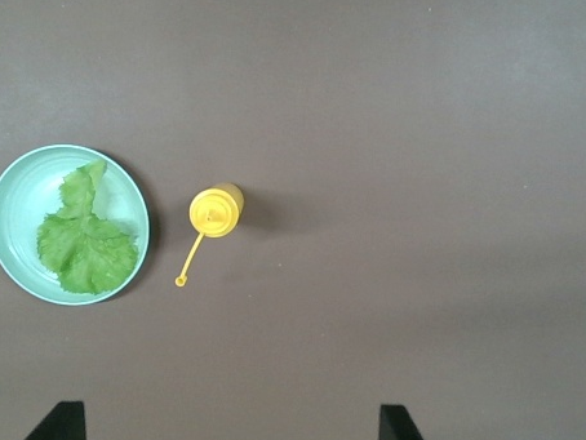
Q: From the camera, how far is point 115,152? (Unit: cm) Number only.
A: 61.1
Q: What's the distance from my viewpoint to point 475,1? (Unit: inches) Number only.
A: 23.7
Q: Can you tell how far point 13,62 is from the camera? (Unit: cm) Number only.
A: 59.2
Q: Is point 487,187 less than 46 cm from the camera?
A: no
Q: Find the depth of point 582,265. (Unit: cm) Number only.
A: 65.0
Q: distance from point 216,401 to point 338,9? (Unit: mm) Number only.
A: 522
